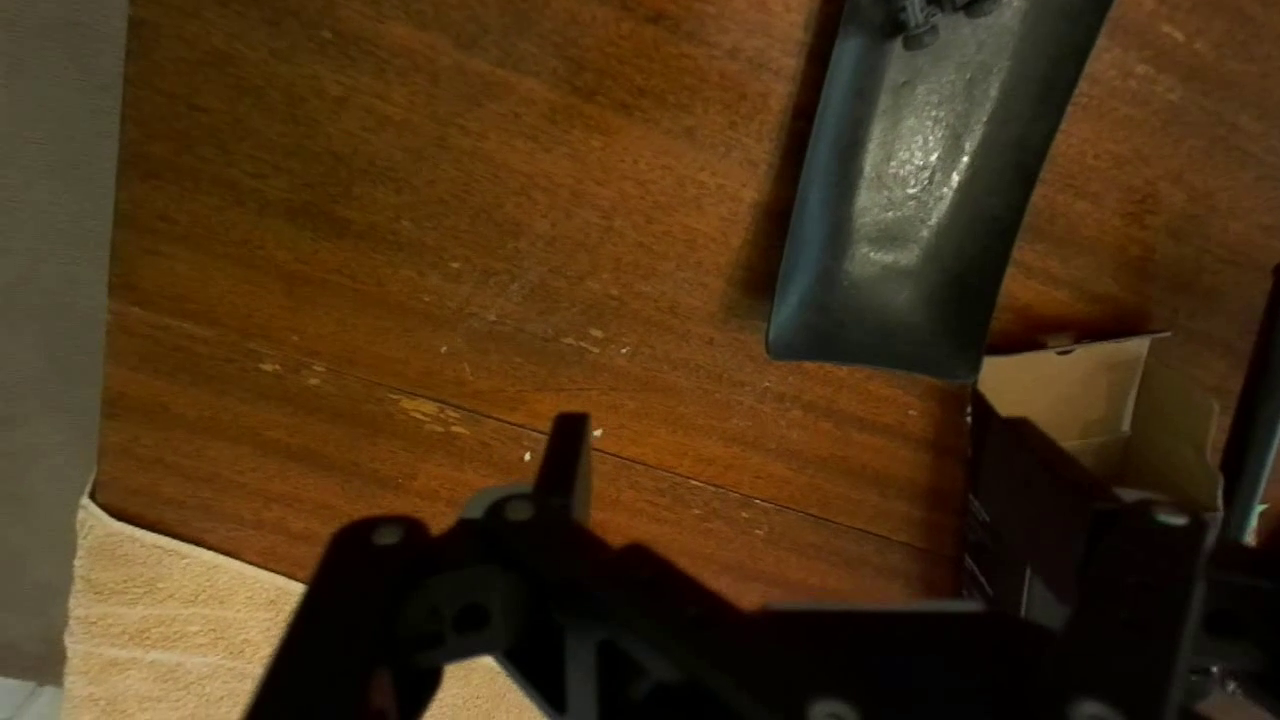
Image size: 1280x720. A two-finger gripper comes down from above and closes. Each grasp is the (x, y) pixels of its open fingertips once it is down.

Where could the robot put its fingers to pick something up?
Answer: [[1122, 442], [1231, 438]]

